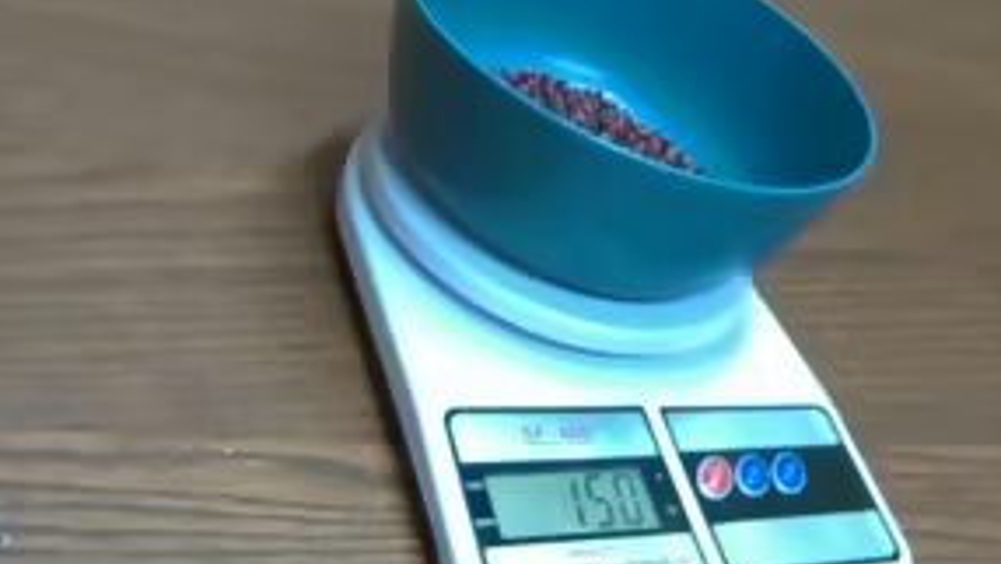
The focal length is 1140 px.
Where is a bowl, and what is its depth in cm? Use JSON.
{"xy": [614, 148], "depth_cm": 30.0}
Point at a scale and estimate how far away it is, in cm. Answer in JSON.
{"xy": [614, 509], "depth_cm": 31.4}
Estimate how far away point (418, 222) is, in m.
0.35
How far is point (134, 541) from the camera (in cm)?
26.9
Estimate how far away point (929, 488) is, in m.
0.40
